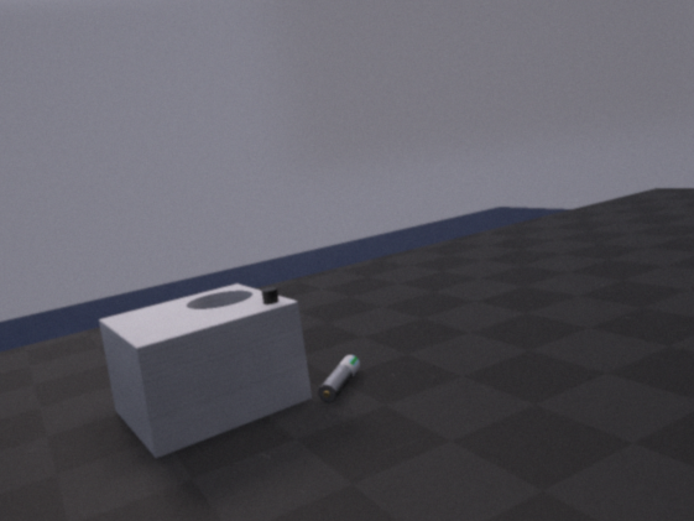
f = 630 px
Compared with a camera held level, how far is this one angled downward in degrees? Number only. 11
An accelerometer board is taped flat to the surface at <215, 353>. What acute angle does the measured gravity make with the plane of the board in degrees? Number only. 0
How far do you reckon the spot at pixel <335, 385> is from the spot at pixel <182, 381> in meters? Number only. 0.083
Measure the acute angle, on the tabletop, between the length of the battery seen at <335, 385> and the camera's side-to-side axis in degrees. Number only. 72
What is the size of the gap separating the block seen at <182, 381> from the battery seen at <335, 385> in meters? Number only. 0.007
